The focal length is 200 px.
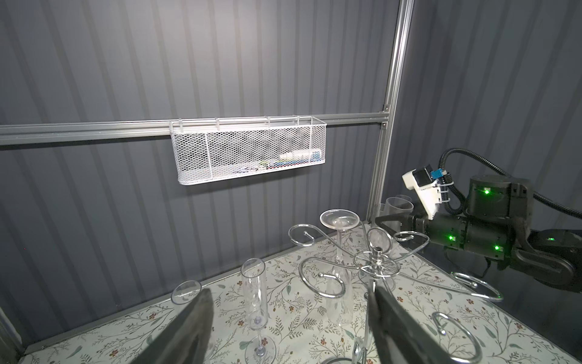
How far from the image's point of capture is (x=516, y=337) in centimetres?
49.9

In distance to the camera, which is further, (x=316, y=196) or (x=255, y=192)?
(x=316, y=196)

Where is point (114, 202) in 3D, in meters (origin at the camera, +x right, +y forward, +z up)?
(-0.436, 0.500, -0.046)

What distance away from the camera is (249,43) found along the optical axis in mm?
528

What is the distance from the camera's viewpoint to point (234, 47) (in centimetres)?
51.5

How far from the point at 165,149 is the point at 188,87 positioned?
15.8 cm

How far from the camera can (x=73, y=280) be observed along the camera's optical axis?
20.10 inches

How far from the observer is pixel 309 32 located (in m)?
0.59

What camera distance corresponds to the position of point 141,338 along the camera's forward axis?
50.2 centimetres

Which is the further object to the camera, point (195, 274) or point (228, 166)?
point (195, 274)

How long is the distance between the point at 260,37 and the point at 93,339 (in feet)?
2.71

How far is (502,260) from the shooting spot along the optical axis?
317 millimetres

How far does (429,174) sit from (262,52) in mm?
490

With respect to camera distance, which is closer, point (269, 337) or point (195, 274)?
point (269, 337)

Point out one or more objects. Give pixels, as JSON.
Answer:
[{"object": "wine glass", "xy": [340, 220]}]

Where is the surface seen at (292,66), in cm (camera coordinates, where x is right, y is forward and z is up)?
(0.4, 60.0, 31.9)

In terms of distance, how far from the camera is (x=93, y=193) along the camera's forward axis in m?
0.47

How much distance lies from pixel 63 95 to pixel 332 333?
0.77 meters
